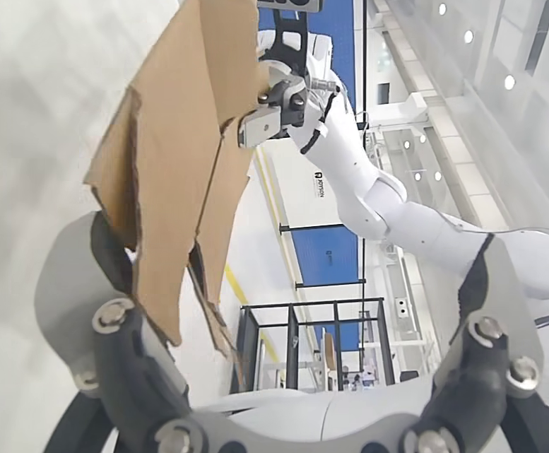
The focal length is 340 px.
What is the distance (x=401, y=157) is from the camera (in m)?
6.118

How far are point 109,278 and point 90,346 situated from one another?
1.8cm

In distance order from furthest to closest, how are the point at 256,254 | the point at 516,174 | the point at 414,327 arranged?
the point at 414,327 → the point at 516,174 → the point at 256,254

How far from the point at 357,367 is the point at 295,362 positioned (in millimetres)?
1438

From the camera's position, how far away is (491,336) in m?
0.074

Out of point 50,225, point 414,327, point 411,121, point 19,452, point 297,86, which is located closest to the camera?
point 19,452

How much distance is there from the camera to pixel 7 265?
21.4 centimetres

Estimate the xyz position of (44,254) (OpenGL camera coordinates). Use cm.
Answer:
(-15.8, -1.9, -24.3)

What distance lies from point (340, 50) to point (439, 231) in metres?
2.694

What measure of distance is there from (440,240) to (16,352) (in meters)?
0.543

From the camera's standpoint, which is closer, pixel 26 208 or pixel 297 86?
pixel 26 208

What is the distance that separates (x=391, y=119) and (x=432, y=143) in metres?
0.908

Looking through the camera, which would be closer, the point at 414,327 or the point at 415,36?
the point at 414,327

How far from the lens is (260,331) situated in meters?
2.894

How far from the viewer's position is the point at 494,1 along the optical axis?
14.244 ft

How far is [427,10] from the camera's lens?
587.4 cm

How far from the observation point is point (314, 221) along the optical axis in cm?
438.9

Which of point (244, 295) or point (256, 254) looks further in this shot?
point (256, 254)

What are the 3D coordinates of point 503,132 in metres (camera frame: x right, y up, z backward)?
(3.554, 1.464, -4.850)

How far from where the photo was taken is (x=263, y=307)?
106.75 inches

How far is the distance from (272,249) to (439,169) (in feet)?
12.685

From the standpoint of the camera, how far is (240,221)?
111.34 inches

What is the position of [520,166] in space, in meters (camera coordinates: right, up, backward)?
(3.621, 0.886, -4.578)
